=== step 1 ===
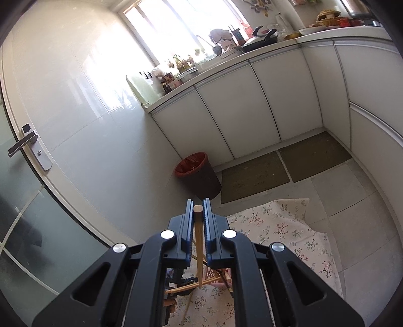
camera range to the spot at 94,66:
67.7cm.
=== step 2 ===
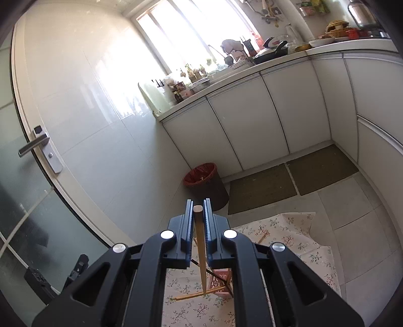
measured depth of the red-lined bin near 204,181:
100.1cm.
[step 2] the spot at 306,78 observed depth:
72.1cm.
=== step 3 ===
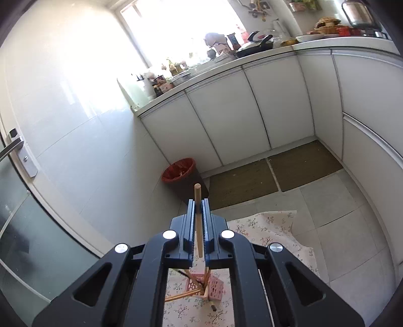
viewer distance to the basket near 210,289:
31.2cm.
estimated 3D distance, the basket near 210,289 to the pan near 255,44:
134.4cm.
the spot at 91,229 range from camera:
42.0cm.
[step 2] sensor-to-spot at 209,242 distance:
7.0cm.
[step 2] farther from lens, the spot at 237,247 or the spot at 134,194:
The spot at 134,194.
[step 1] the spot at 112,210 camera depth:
60.2cm.
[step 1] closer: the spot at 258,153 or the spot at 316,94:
The spot at 316,94.
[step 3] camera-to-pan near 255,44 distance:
80.0cm.
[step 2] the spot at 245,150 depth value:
113.1cm.
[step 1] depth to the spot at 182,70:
136.5cm.
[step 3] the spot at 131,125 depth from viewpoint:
97.4cm.
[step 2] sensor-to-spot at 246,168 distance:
122.1cm.
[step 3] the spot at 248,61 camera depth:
75.2cm.
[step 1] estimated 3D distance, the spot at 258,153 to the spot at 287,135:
28.2cm.
